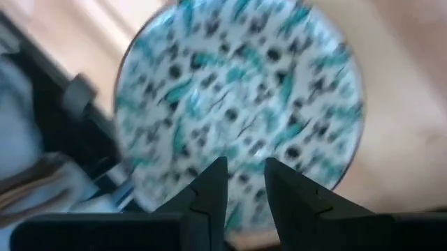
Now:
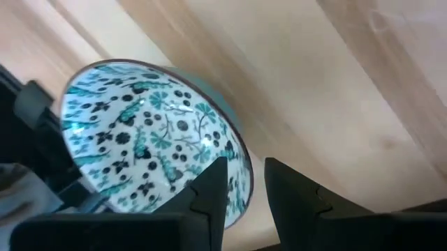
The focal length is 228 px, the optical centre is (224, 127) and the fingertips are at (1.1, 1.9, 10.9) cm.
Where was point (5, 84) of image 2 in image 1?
[54, 80]
